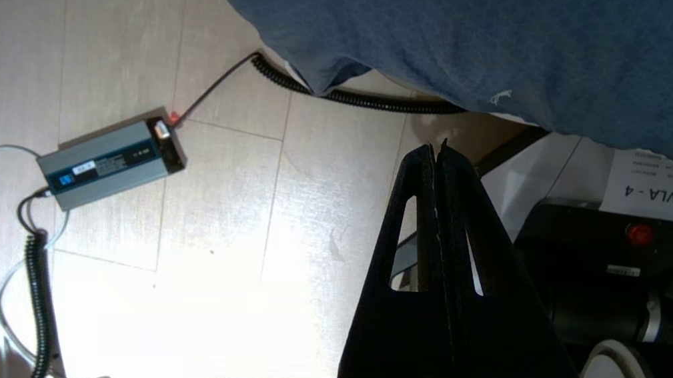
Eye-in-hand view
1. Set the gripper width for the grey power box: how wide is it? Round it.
4 inches
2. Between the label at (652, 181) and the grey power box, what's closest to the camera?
the label
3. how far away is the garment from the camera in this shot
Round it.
7 inches
